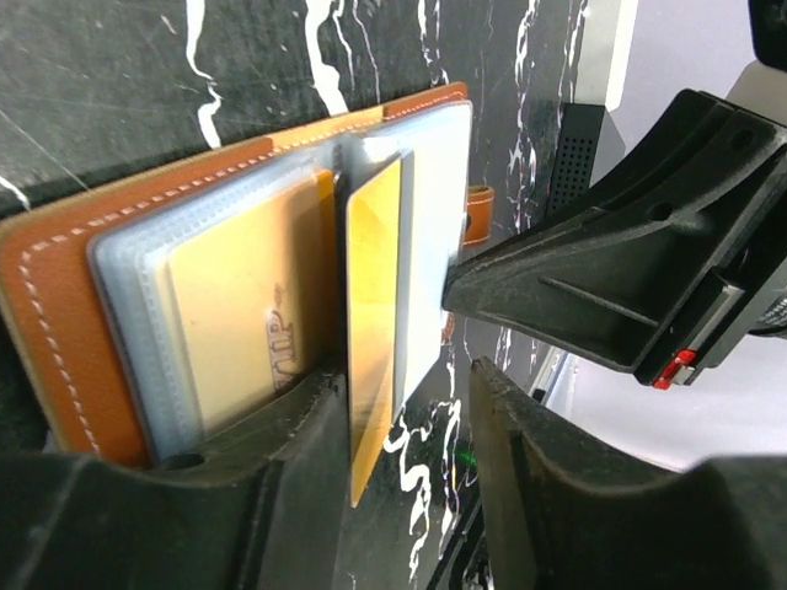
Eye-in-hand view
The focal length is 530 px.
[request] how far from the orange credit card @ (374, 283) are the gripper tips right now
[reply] About 3.0 cm.
